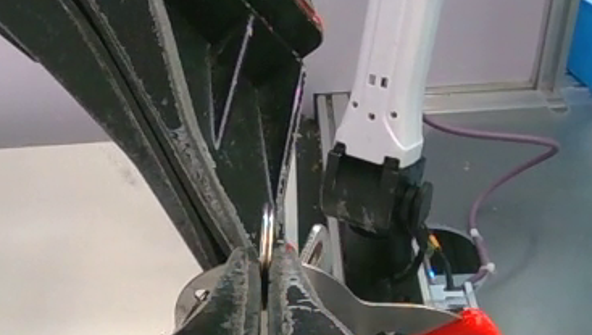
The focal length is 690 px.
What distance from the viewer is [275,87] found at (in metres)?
0.205

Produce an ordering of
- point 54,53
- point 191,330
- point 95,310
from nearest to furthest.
point 191,330 < point 54,53 < point 95,310

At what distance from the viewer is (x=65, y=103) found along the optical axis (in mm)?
914

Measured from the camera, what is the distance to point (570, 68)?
91.7 centimetres

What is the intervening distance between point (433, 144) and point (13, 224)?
494 millimetres

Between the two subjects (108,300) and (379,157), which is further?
(108,300)

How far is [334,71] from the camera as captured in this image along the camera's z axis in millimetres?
894

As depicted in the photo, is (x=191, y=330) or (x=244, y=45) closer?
(x=191, y=330)

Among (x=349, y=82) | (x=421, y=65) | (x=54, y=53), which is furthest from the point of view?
(x=349, y=82)

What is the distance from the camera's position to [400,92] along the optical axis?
1.797 ft

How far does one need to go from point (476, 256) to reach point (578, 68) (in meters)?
0.359

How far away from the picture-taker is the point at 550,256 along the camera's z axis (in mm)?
683

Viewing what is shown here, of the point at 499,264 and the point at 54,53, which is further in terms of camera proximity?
the point at 499,264

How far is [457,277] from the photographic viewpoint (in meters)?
0.663

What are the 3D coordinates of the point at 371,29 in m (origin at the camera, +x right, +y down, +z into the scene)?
(0.059, -0.107, 0.545)

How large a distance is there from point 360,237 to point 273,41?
453 mm

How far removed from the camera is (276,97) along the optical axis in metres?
0.205

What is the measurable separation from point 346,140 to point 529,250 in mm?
243

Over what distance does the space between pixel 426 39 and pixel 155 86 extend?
409 mm

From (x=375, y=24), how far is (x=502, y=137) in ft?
1.166

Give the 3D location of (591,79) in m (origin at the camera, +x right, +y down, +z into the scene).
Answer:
(0.369, -0.110, 0.880)

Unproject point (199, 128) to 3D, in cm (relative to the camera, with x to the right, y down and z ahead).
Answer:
(-2.3, -0.9, 16.6)

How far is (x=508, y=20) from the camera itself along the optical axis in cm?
86.0
